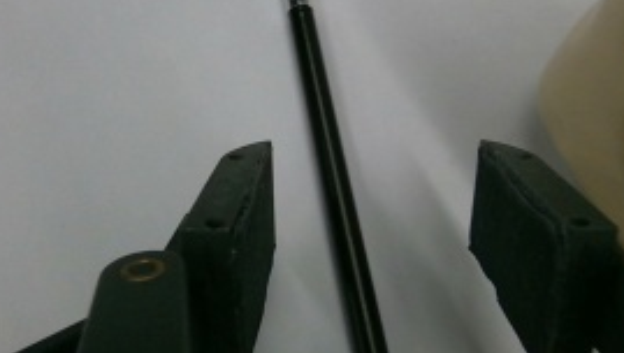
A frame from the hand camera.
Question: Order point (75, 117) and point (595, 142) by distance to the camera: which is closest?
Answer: That's point (595, 142).

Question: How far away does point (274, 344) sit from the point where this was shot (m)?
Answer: I'd say 0.112 meters.

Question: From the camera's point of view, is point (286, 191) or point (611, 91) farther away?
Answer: Point (286, 191), it's more distant.

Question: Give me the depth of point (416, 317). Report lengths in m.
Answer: It's about 0.114 meters away.

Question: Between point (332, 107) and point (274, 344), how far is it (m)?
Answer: They're about 0.059 meters apart.

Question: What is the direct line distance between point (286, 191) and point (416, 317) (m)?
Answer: 0.042 meters

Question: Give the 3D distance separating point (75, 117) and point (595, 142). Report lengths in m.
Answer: Roughly 0.126 meters.

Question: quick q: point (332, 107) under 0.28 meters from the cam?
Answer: Yes.

